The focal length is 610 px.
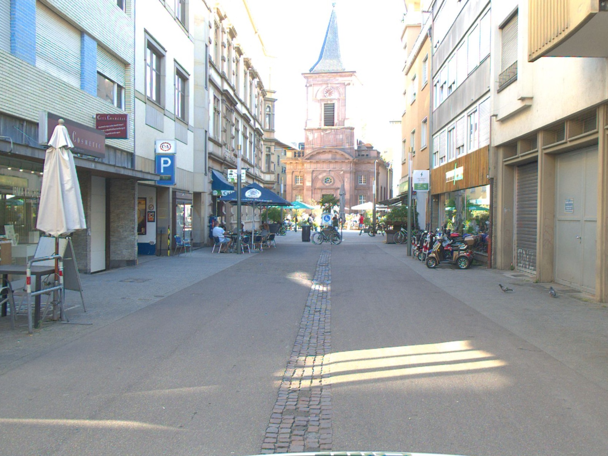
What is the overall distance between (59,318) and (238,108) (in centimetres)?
3261

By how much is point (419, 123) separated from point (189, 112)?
597 inches

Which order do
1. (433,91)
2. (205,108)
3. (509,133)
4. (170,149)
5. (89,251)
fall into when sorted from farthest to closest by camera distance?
(433,91)
(205,108)
(170,149)
(509,133)
(89,251)

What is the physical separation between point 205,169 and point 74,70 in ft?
44.8

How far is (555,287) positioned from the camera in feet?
43.0

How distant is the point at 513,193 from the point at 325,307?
9.72 metres

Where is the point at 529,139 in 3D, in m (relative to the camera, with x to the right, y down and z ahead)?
(6.28, -2.36, 16.84)

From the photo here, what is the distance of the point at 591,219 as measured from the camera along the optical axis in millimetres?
13137

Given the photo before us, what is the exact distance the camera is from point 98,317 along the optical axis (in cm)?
966

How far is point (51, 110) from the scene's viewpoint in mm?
13557

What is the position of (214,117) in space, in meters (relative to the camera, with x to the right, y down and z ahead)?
(-4.78, -5.65, 33.20)

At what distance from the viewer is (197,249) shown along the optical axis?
94.2 ft

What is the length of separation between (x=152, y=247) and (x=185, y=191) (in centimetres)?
314

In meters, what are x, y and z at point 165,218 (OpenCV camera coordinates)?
(-5.35, -0.36, 24.02)

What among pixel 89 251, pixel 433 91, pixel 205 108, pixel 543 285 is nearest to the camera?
pixel 543 285

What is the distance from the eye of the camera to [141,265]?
1984cm

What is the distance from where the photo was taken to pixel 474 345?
7.69 meters

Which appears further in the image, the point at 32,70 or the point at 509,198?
the point at 509,198

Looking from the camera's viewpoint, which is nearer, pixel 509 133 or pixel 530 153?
pixel 530 153

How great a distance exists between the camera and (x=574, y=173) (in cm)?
1413

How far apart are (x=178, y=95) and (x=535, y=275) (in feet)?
50.4

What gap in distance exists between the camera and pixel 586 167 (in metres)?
13.4

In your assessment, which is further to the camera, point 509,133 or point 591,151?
point 509,133
